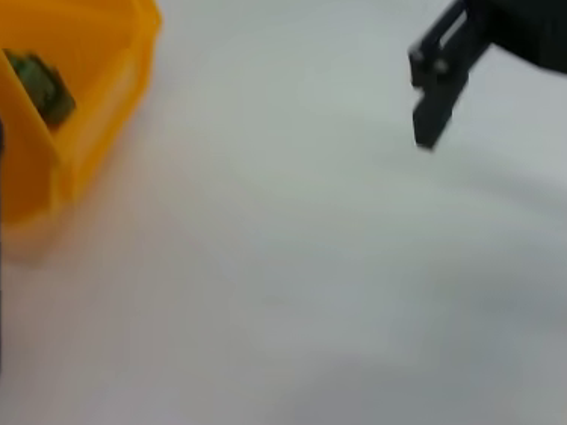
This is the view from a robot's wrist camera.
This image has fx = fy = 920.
direct distance the surface at (x=557, y=130)–the bin at (x=82, y=5): 29 centimetres
estimated depth of the surface at (x=413, y=298): 42 centimetres
farther target (the surface at (x=151, y=194), the surface at (x=156, y=68)): The surface at (x=156, y=68)
camera range to the surface at (x=150, y=276): 40 centimetres
